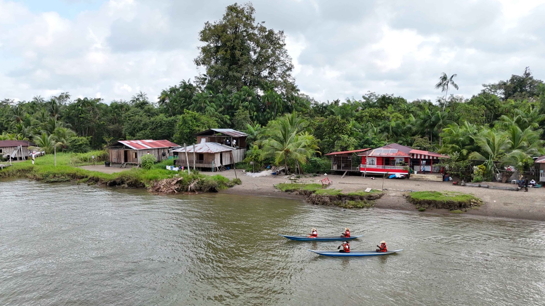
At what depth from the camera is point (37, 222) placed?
19.2 meters

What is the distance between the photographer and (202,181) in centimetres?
2777

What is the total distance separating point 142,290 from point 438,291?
11.1 metres

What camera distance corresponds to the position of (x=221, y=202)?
78.9 ft

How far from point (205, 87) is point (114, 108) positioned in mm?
18104

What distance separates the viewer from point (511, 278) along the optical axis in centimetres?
1253

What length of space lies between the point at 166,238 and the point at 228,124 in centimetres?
3382

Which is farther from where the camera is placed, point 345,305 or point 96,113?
point 96,113

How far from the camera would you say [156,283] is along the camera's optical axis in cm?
1241

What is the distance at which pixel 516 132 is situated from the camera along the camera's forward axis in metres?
27.5

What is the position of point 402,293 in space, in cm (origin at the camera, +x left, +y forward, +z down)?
(-476, 1162, 518)

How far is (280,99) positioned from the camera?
5222 cm

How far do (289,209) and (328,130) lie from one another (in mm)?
16328

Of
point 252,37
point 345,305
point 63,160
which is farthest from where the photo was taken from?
point 252,37

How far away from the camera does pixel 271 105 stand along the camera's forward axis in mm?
52062

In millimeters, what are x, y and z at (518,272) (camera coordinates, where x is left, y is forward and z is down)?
(-10129, 13023, 4907)

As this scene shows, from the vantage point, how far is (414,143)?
119 ft

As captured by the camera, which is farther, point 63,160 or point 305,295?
point 63,160

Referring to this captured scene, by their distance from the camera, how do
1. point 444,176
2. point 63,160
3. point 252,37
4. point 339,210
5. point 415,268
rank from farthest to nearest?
point 252,37 > point 63,160 > point 444,176 > point 339,210 > point 415,268

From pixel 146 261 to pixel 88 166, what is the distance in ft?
95.2

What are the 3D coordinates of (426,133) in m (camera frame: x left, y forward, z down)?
(-19.46, 40.00, -2.43)

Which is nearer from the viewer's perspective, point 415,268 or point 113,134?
point 415,268

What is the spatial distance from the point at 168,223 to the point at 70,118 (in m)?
51.5
